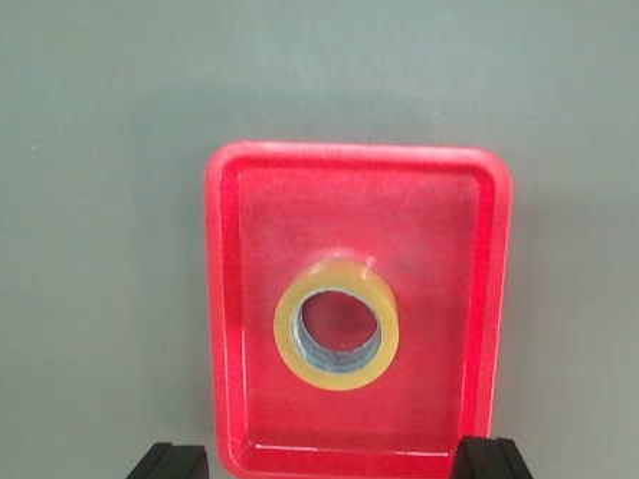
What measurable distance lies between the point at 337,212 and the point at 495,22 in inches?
8.36

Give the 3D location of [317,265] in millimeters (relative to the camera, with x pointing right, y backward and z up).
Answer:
(-1, -513, -24)

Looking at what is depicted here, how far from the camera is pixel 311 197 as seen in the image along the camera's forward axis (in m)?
0.517

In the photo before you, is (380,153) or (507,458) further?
(380,153)

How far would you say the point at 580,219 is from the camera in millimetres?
491

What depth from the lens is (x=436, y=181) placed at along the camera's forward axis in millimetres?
501

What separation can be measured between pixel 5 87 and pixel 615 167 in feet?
1.815

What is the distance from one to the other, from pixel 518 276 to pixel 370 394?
0.186 meters

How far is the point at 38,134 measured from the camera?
1.770 ft

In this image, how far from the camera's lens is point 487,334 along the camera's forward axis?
0.497 meters

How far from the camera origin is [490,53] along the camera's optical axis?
0.476 meters

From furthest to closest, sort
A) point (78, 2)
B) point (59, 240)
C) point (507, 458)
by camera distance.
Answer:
1. point (59, 240)
2. point (78, 2)
3. point (507, 458)

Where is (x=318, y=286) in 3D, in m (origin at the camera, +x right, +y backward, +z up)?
(0.000, -0.482, -0.041)

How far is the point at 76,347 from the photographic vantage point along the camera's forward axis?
22.75 inches

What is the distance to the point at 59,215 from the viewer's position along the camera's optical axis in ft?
1.812

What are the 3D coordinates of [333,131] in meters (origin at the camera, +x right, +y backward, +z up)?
(0.013, -0.505, 0.096)

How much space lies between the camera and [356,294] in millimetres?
478

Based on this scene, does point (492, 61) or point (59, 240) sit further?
point (59, 240)

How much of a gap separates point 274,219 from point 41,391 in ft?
1.022

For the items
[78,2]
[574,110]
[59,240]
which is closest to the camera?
[574,110]

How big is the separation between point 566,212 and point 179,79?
0.367 meters

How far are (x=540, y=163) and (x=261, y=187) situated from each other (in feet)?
0.830
